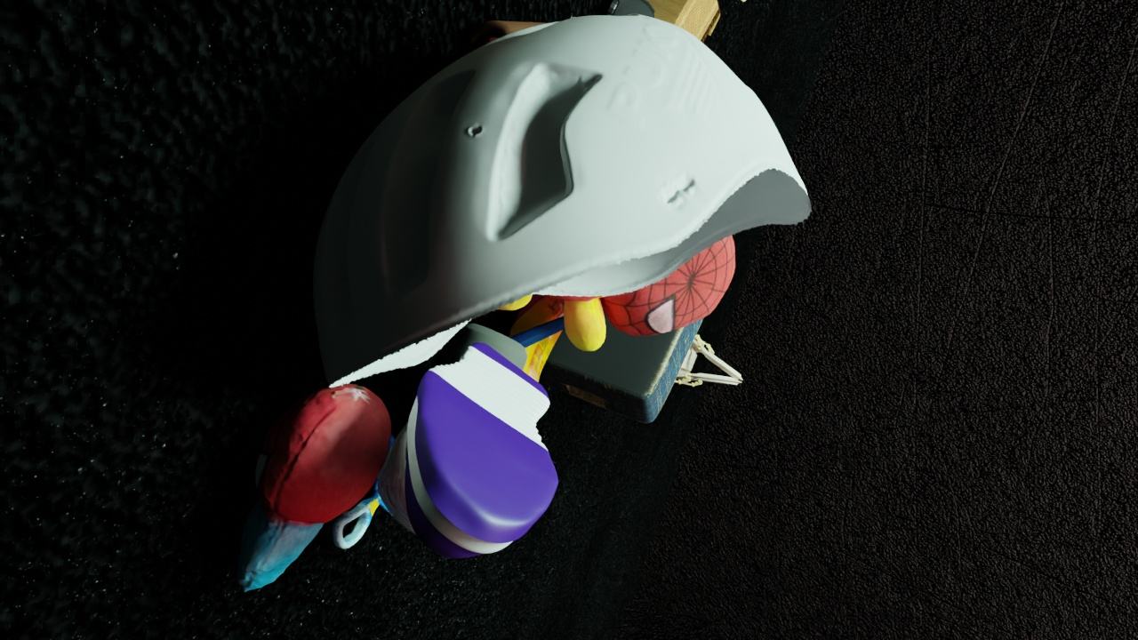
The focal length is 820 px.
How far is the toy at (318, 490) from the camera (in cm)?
45.8
